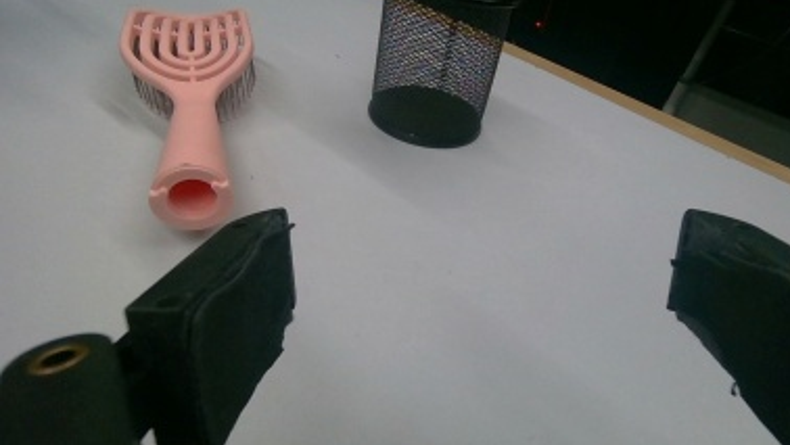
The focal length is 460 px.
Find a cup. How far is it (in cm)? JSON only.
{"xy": [450, 5], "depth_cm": 25.0}
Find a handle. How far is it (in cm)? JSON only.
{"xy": [193, 195], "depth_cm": 19.3}
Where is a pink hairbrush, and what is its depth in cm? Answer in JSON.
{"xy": [187, 53], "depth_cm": 27.0}
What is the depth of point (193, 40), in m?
0.286
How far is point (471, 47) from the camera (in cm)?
26.9
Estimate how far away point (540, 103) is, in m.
0.403
